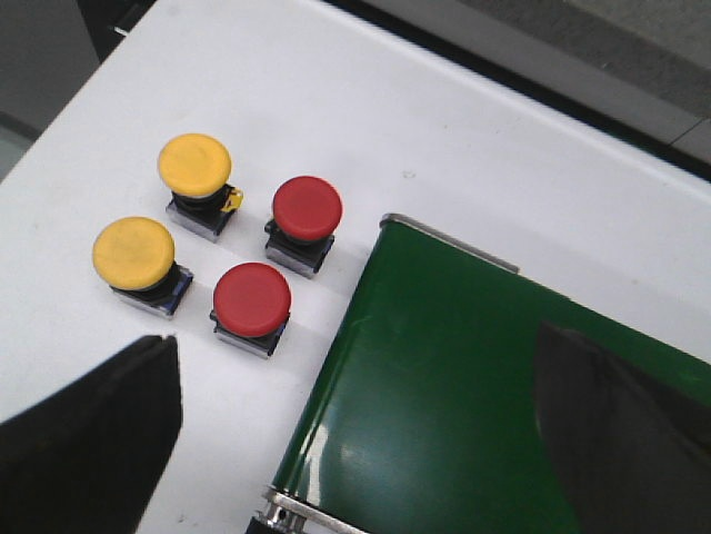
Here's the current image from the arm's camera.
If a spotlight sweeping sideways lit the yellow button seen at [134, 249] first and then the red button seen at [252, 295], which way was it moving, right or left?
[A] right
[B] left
A

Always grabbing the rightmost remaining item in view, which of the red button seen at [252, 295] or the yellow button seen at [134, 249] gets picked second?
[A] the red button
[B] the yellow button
B

